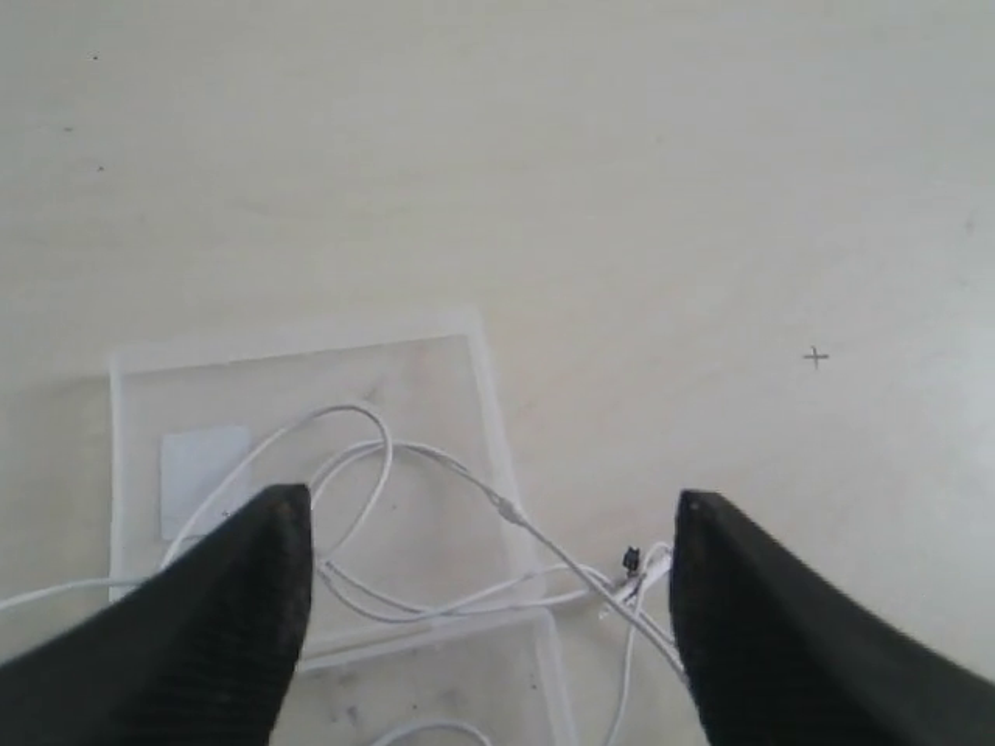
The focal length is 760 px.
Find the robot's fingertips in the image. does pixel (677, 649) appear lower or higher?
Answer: lower
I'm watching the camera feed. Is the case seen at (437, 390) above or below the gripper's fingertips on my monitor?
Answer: above
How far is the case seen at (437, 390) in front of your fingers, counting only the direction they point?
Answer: 13 cm
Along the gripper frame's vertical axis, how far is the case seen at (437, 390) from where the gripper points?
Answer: 3 cm down
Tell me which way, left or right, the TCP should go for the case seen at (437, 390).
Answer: left
